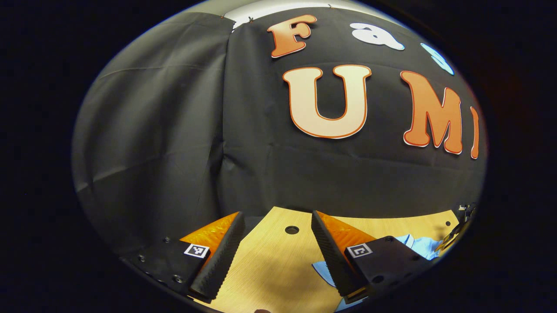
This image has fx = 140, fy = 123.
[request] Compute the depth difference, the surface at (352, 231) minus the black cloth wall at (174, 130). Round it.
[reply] -12 inches
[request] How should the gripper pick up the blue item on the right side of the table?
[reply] It looks soft and crumpled, so pinch a raised fold gently and lift it slowly.
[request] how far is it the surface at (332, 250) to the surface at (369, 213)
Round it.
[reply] 22 inches
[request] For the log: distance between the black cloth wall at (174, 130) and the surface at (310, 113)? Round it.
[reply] 20 inches
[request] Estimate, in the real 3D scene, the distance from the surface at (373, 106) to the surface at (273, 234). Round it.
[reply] 25 inches
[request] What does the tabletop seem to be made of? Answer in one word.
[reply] Wood
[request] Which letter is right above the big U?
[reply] The letter F is above the big U, slightly to its left.
